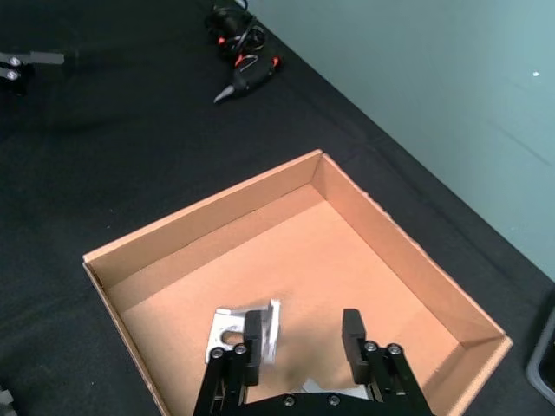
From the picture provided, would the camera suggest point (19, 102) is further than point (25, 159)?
Yes

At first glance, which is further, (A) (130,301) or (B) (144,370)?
(A) (130,301)

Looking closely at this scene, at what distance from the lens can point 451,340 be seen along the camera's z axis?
26.4 centimetres

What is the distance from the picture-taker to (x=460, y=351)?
260mm

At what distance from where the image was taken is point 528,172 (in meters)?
0.542

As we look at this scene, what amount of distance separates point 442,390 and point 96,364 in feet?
0.729

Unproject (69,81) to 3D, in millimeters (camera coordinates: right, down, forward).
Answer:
(-209, -129, 341)

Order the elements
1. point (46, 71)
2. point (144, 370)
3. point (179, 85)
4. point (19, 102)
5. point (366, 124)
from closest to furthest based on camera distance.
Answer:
1. point (144, 370)
2. point (46, 71)
3. point (19, 102)
4. point (179, 85)
5. point (366, 124)

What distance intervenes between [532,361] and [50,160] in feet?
1.365

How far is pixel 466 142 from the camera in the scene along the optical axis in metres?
0.601

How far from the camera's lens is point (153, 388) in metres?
0.182

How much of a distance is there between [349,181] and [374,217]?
0.036m

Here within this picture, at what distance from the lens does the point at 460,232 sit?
0.331m

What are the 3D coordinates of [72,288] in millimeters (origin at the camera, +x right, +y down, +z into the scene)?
(-138, 54, 228)

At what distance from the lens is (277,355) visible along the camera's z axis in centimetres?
22.9

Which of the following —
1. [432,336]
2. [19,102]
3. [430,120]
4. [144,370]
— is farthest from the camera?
[430,120]

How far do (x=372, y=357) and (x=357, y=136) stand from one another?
28.9cm

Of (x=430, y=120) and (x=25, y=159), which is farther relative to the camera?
(x=430, y=120)

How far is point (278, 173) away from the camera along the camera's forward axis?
0.910 ft

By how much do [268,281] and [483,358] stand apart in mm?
155

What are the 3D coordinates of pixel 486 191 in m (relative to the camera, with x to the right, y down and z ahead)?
(0.377, -0.032, 0.611)

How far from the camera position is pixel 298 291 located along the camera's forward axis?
0.260 meters

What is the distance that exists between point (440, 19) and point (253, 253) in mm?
529
